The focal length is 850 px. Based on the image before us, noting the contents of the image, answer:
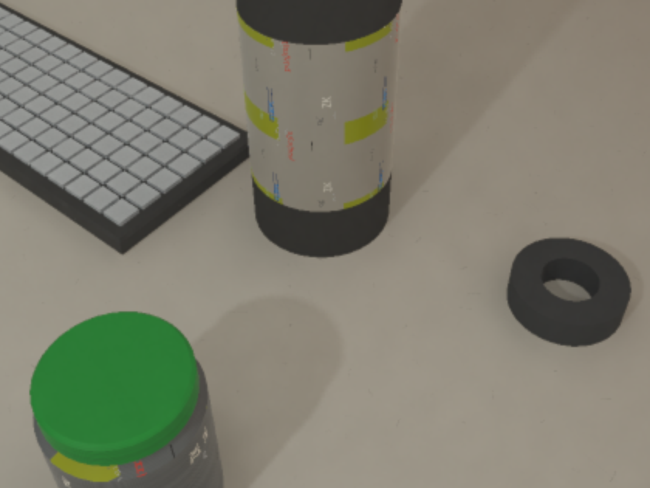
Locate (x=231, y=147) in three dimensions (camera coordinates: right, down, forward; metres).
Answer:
(-0.064, -0.066, 0.580)

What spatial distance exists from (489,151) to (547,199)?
0.057 metres

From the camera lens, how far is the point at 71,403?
0.338m

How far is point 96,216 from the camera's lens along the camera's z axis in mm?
535

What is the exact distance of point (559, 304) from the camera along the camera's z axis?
47.8 cm

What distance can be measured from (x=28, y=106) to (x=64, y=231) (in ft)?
0.405

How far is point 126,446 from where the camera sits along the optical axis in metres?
0.327

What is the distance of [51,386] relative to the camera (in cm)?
34.4

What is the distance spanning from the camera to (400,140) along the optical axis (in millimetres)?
605

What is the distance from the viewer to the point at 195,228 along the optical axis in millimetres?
546

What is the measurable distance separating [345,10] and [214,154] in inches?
7.71

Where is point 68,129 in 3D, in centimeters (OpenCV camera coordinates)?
(-18.2, -8.1, 59.1)

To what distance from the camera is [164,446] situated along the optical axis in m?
0.343

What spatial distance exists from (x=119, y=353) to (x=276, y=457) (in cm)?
11.8
